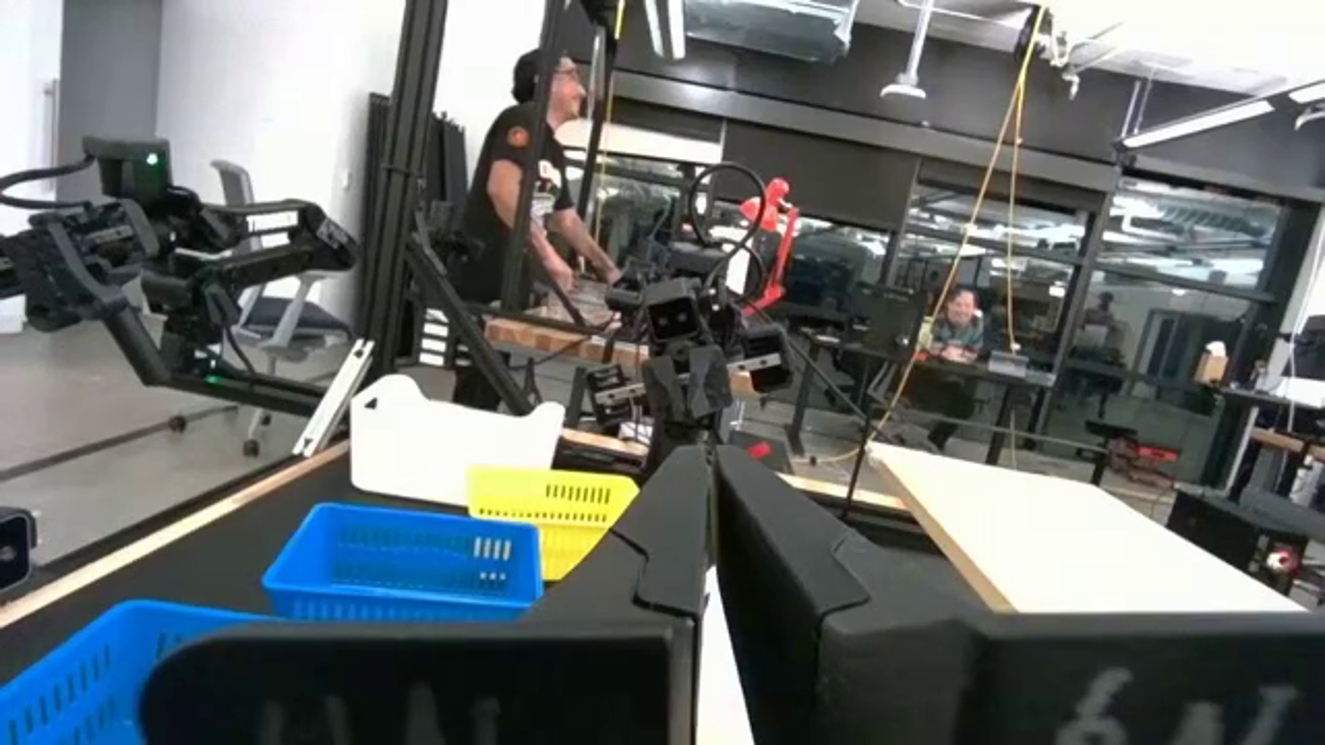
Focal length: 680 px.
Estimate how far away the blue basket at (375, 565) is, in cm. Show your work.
Physical size: about 15.8 cm
Edge pixels: (279, 560), (539, 569)
Size in pixels = sqrt((539 - 279)^2 + (569 - 560)^2) = 260 px
Depth = focal length * physical size / size in pixels = 680 * 15.8 / 260 = 41.3 cm
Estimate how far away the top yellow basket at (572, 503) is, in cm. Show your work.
Physical size: about 9.9 cm
Edge pixels: (545, 578), (553, 471)
Size in pixels = sqrt((553 - 545)^2 + (578 - 471)^2) = 107 px
Depth = focal length * physical size / size in pixels = 680 * 9.9 / 107 = 62.9 cm
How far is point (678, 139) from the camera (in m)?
4.816
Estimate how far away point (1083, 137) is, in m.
4.645
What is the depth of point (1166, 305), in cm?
466.1
